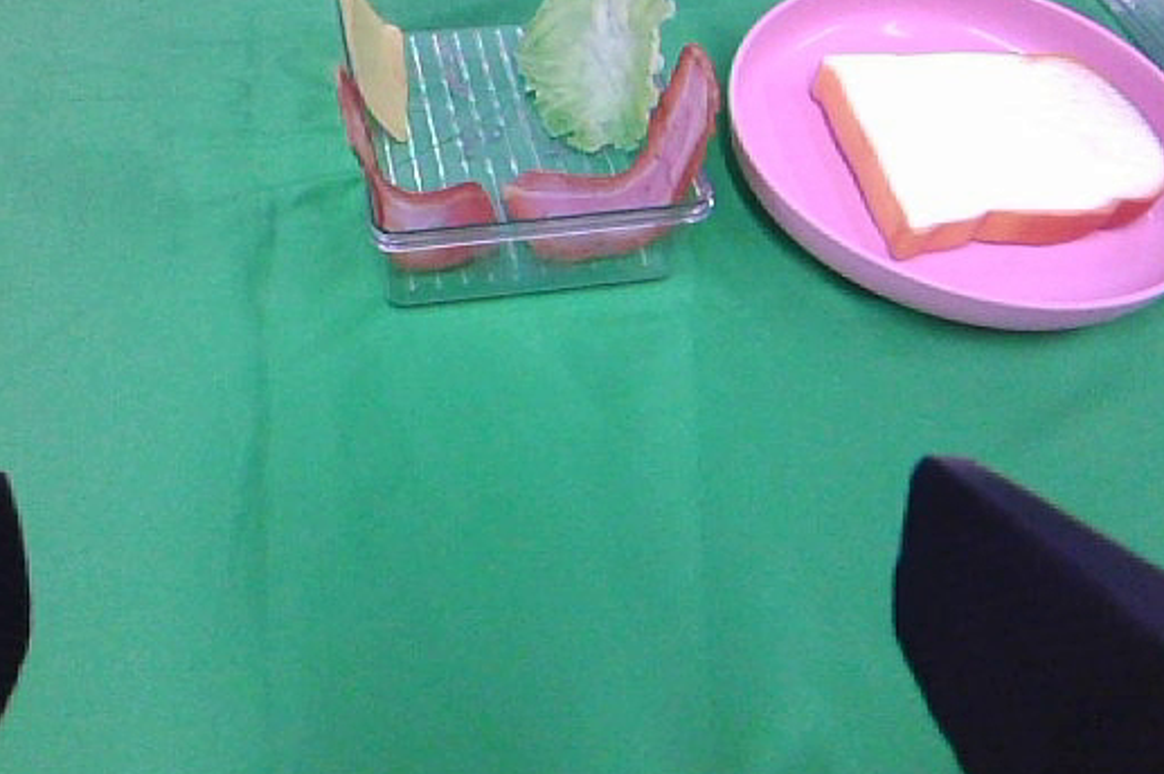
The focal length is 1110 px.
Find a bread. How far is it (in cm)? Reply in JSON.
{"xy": [996, 147], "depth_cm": 48.4}
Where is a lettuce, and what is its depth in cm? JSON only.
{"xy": [591, 61], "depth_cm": 49.7}
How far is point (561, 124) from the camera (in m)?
0.513
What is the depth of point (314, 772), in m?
0.336
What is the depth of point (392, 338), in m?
0.439
